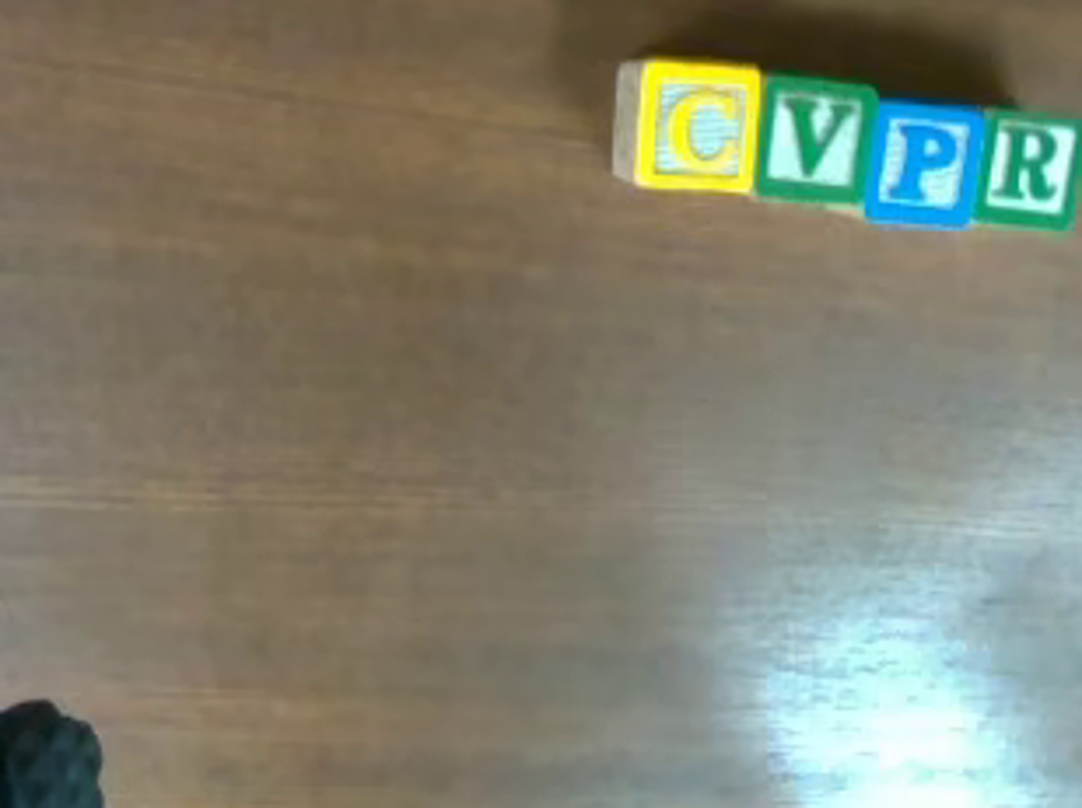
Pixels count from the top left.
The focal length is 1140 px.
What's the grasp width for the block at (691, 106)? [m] 0.034 meters.
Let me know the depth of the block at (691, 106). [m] 0.274 meters.
